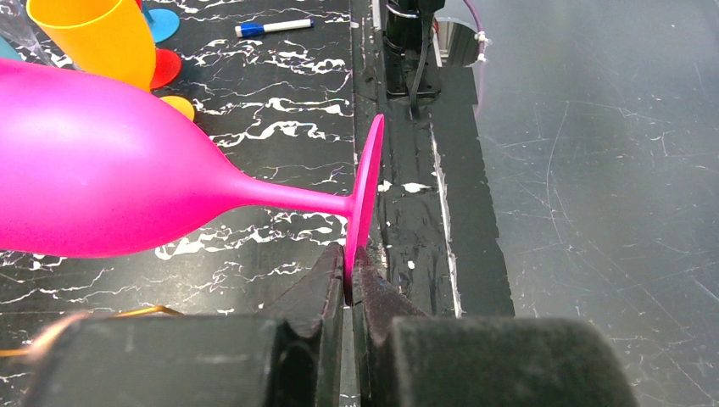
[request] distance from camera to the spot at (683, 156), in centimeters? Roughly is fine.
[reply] about 42 cm
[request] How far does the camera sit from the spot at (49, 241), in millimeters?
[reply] about 136 mm
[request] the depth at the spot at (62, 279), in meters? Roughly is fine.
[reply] about 0.38 m
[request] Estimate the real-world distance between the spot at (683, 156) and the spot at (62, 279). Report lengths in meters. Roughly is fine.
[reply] about 0.70 m
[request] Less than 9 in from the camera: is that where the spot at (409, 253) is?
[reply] no
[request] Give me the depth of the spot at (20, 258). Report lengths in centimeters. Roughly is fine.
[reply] about 39 cm
